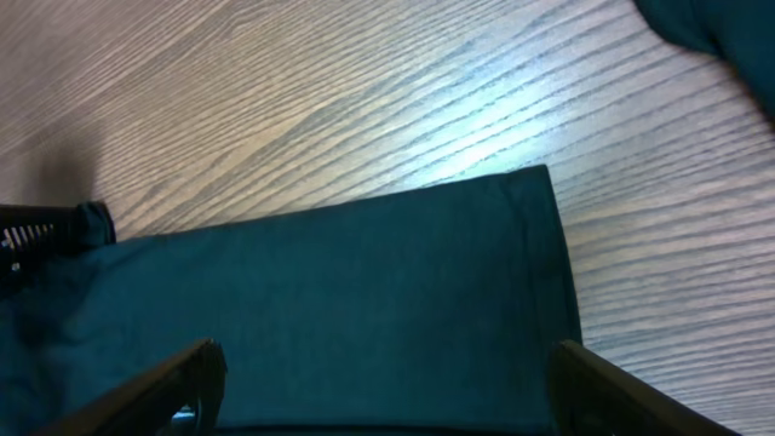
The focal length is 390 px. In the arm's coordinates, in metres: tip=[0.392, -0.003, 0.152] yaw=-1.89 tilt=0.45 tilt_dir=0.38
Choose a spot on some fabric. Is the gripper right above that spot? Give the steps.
Fabric: at (383, 304)
Spot straight below the gripper: (460, 250)
Error right in the image ~ -0.052 m
Error up in the image ~ -0.040 m
Image right, in the arm's axes = (cos(yaw), sin(yaw)) = (cos(-1.89), sin(-1.89)) = (-0.314, -0.949)
Image up, in the arm's axes = (-sin(yaw), cos(yaw)) = (0.949, -0.314)
Move = error right * image right + error up * image up = -0.052 * (-0.314, -0.949) + (-0.040) * (0.949, -0.314) = (-0.022, 0.062) m
New position = tip + move = (0.392, -0.003) + (-0.022, 0.062) = (0.370, 0.059) m
Length of the move = sqrt((-0.022)**2 + 0.062**2) = 0.066 m
Lined up (within 0.02 m)? 0.066 >= 0.02, so no
